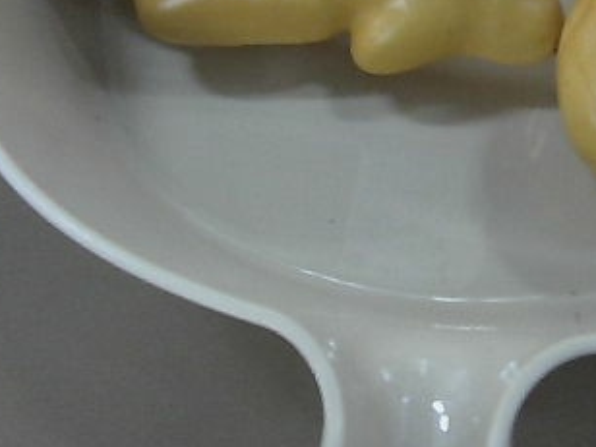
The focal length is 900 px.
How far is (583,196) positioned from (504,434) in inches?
3.48

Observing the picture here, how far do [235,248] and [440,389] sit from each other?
83 millimetres

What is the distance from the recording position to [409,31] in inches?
7.77

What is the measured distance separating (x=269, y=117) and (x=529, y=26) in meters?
0.07

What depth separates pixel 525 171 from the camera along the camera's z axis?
0.698 feet

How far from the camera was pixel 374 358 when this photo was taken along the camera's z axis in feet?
0.49

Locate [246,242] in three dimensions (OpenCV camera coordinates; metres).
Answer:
(-0.012, 0.005, 0.218)

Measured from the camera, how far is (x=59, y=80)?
8.44 inches

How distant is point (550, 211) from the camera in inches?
8.26

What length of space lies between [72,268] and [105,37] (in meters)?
0.06

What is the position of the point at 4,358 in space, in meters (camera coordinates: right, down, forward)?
(-0.071, 0.033, 0.228)

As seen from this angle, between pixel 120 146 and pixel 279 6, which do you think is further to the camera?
pixel 120 146

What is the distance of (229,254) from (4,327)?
0.06 m

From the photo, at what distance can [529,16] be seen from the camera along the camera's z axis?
0.642ft

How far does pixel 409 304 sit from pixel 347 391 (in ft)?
0.22

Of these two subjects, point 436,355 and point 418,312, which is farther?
point 418,312

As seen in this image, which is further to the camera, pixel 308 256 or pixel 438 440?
pixel 308 256

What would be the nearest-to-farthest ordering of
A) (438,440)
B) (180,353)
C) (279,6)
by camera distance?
(438,440) < (279,6) < (180,353)

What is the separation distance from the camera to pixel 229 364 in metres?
0.22

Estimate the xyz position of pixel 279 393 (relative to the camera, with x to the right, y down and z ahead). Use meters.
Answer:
(-0.004, 0.040, 0.216)

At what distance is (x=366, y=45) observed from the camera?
201mm

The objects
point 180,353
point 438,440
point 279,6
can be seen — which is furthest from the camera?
point 180,353

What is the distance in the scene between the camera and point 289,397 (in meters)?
0.21
